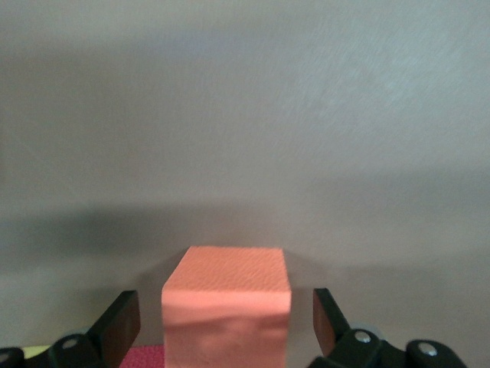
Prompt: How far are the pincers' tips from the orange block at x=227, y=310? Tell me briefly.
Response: 1.2 inches away.

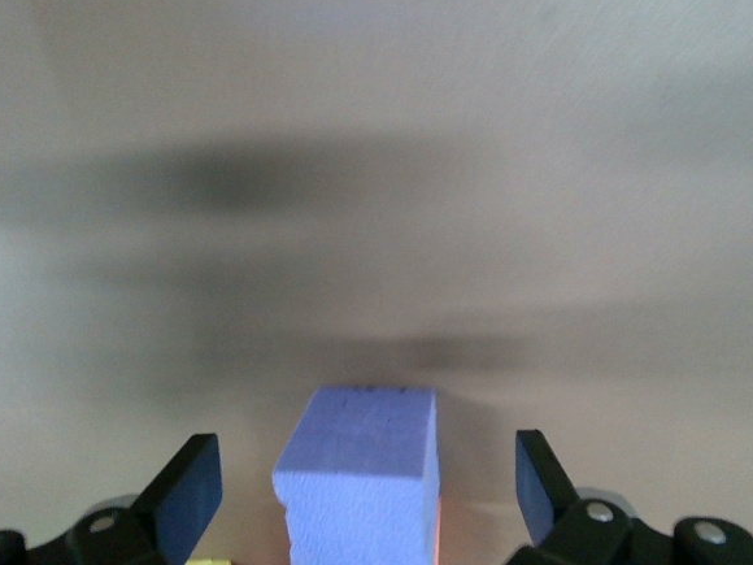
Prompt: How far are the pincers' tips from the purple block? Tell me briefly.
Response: 1.4 inches away.

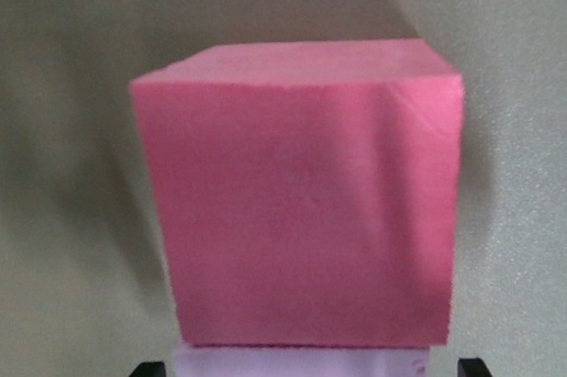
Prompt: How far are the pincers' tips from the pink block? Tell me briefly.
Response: 3.4 inches away.

